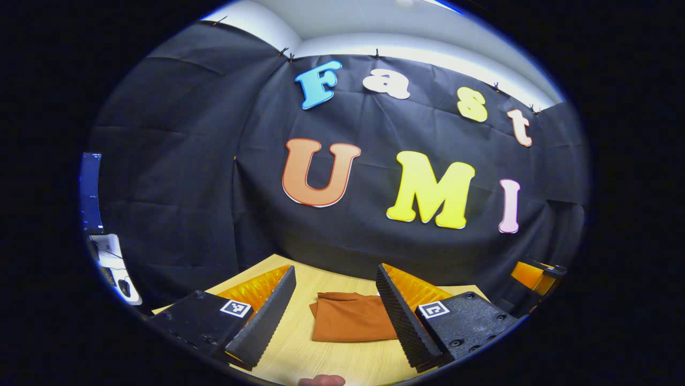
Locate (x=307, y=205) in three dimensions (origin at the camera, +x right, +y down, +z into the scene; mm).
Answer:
(-145, 43, 733)

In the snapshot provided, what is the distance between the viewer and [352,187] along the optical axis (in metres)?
0.70

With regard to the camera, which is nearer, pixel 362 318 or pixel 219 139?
pixel 362 318

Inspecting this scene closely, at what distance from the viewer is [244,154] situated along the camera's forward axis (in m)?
0.79

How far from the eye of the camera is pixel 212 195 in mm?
727

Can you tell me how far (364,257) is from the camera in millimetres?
699

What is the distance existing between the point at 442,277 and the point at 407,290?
793 millimetres

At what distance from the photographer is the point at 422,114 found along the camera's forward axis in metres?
0.65

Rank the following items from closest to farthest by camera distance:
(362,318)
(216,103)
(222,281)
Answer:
(362,318), (216,103), (222,281)

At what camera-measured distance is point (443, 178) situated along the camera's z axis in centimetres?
62.7

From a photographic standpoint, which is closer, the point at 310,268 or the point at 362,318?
the point at 362,318

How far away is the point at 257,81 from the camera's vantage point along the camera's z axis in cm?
74.0

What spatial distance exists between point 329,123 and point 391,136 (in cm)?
28.2

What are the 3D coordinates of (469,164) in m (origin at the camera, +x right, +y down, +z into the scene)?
(0.588, -0.165, 0.608)

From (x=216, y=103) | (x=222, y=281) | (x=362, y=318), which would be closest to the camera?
(x=362, y=318)

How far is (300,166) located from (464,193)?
745 millimetres

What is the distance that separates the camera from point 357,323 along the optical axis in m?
0.39

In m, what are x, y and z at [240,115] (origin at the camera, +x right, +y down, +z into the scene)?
(-0.569, -0.517, 0.744)

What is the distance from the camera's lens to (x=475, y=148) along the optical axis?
597 millimetres

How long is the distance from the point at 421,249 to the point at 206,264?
112.6 centimetres

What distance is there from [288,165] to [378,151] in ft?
1.32

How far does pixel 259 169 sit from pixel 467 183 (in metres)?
0.98
